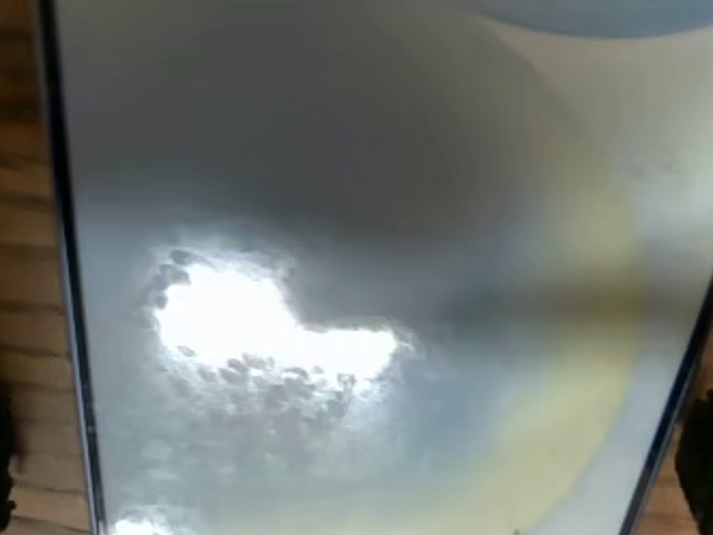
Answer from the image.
1. How far does the phone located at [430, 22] sit to either side of the jaws? (in centimeters)
right by 1.1 cm
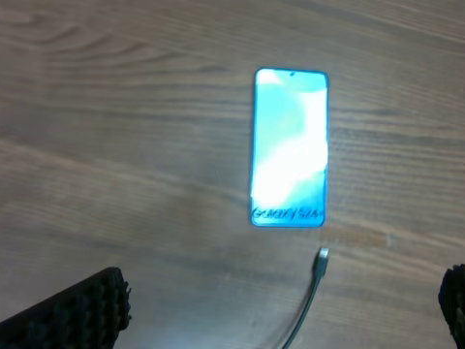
2. How far does the phone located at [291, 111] sit to either side of the jaws? (in centimeters)
right by 1.3 cm
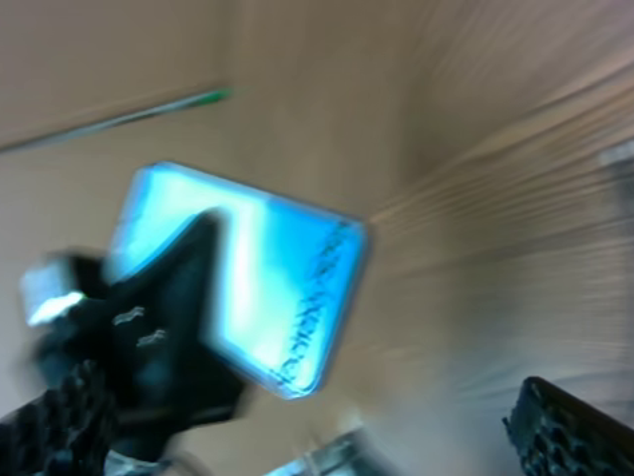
3. How far does the phone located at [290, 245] sit to either side of the jaws? (in centimeters)
left by 1.3 cm
